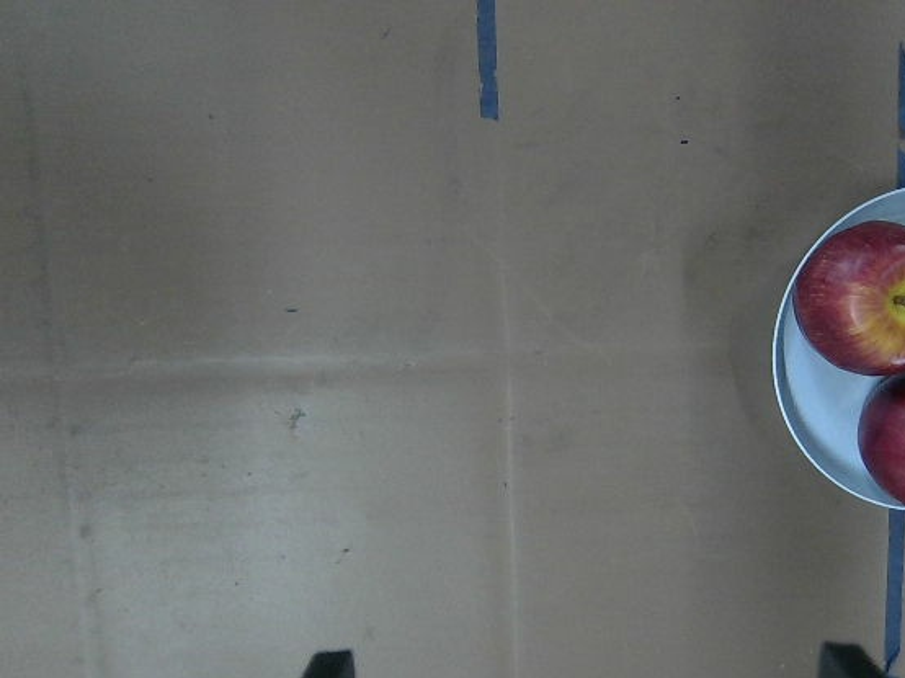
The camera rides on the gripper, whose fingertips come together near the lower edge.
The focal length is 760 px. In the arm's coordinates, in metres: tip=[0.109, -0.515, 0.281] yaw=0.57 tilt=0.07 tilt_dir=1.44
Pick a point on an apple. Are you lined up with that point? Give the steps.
Apple: pixel (879, 285)
Where the gripper would land: (528, 471)
Offset right in the image ≈ 0.170 m
Offset up in the image ≈ 0.097 m
Image right, in the arm's axes = (cos(yaw), sin(yaw)) = (cos(0.57), sin(0.57)) = (0.842, 0.540)
Image up, in the arm's axes = (-sin(yaw), cos(yaw)) = (-0.540, 0.842)
Move = offset right * image right + offset up * image up = 0.170 * (0.842, 0.540) + 0.097 * (-0.540, 0.842) = (0.091, 0.173) m
Goal = tip + move = (0.109, -0.515) + (0.091, 0.173) = (0.200, -0.342) m
Distance to move = sqrt(0.091^2 + 0.173^2) = 0.195 m
Lined up (within 0.02 m)? 0.195 >= 0.02, so no
